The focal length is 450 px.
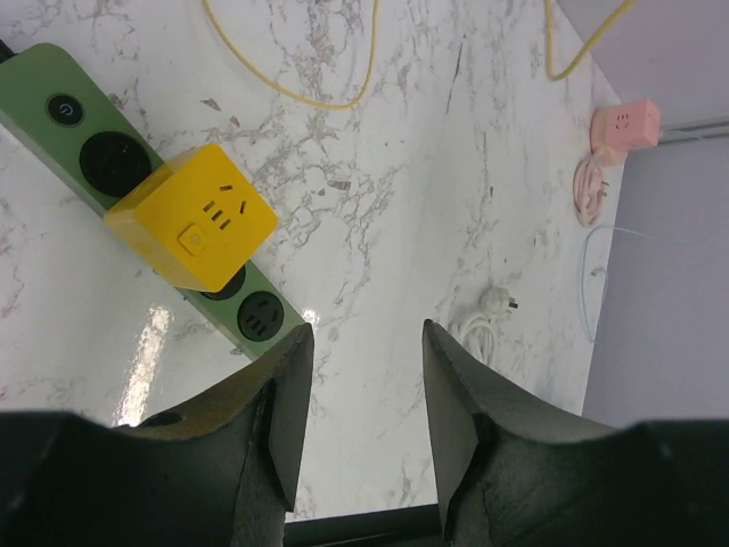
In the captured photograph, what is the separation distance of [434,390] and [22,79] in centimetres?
25.6

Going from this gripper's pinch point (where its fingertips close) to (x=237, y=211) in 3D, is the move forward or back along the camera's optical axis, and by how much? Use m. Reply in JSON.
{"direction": "forward", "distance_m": 0.094}

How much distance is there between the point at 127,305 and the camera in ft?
0.955

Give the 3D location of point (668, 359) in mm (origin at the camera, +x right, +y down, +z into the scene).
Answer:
(519, 147, 773)

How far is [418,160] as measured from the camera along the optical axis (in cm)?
46.7

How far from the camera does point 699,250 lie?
78.4 cm

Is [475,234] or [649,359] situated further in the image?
[649,359]

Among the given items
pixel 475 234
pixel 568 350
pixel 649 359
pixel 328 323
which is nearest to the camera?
pixel 328 323

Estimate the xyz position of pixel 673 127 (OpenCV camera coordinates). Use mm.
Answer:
(581, -285, 848)

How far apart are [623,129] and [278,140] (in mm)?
591

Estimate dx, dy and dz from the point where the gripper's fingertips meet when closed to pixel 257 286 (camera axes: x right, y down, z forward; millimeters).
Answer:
(-80, -10, 172)

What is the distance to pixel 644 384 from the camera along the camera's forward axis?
2.589ft

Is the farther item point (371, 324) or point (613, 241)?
point (613, 241)

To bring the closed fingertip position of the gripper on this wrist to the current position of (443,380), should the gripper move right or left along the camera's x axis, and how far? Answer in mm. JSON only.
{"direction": "right", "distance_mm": 18}

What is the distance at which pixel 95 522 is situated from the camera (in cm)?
3.8

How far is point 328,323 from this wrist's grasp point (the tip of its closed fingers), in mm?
257

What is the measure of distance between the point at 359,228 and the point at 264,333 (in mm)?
143

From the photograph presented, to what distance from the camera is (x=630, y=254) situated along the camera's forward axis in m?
0.860

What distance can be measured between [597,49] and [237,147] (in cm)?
65.8

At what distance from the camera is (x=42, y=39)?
0.252m

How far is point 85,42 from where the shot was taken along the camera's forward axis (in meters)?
0.266

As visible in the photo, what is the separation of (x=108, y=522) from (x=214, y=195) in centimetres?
21.1

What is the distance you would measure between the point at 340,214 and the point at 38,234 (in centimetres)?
22.3

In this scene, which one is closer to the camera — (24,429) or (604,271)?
(24,429)

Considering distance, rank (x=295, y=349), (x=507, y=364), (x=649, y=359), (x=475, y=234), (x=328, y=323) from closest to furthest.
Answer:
(x=295, y=349), (x=328, y=323), (x=475, y=234), (x=507, y=364), (x=649, y=359)

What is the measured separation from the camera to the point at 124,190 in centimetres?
25.6

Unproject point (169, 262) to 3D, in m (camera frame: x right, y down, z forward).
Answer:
(-0.107, -0.007, 0.236)
